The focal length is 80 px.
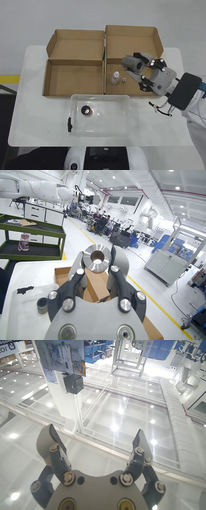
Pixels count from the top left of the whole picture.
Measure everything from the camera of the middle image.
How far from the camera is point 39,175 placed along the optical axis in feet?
13.430

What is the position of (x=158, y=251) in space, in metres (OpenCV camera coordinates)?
(1.592, 0.005, 2.080)

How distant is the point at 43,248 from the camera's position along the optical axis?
1048 millimetres

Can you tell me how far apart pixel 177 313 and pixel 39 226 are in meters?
2.589

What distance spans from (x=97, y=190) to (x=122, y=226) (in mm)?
4710

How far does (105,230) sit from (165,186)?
3.224 m

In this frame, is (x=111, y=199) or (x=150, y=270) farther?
(x=111, y=199)

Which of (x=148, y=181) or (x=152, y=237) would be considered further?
(x=152, y=237)

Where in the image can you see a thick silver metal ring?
[97,260]

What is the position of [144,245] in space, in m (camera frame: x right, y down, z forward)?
(3.285, -0.459, 5.844)

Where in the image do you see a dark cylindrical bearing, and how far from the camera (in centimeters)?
[42,305], 32.6 centimeters

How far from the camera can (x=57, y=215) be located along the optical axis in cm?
150.4

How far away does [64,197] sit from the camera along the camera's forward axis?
0.478 meters

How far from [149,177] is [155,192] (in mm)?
786

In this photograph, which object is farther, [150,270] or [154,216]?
[154,216]

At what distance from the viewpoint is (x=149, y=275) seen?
2146 millimetres

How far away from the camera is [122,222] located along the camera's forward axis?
3.607m

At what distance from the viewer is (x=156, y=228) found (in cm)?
505.0

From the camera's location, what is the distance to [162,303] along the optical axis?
135.4cm
